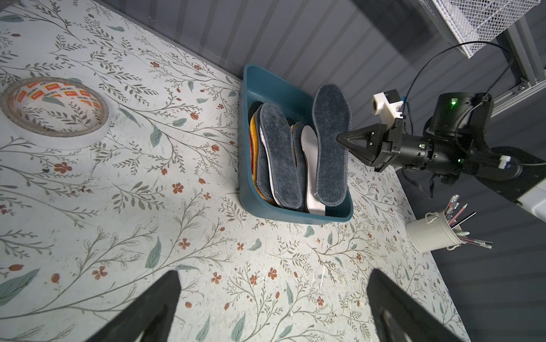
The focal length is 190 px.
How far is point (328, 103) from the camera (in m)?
0.390
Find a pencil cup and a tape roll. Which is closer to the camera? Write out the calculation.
Pencil cup: at (431, 235), depth ≈ 56.7 cm
Tape roll: at (55, 112), depth ≈ 25.0 cm
Depths: 25.0 < 56.7
Closer to the camera: tape roll
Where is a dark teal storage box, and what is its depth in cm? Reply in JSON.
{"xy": [264, 87], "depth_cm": 50.2}
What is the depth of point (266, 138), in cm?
37.4
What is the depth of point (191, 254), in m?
0.259
